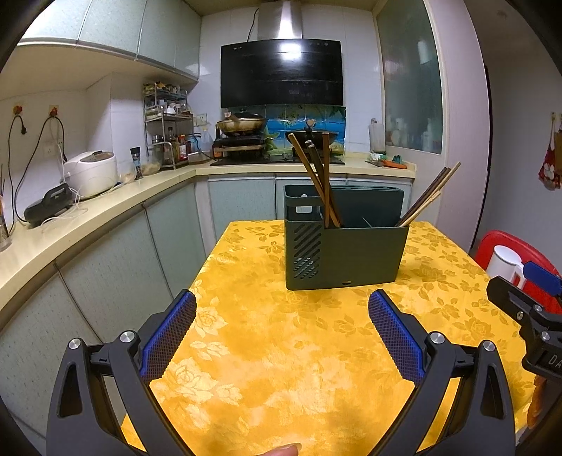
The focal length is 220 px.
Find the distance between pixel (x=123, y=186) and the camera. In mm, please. 860
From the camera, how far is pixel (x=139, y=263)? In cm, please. 66.8
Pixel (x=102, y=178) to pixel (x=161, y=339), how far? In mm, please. 1026
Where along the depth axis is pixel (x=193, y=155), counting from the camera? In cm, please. 127.6
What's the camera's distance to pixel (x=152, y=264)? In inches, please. 29.4
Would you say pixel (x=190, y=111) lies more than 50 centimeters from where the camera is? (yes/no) Yes.
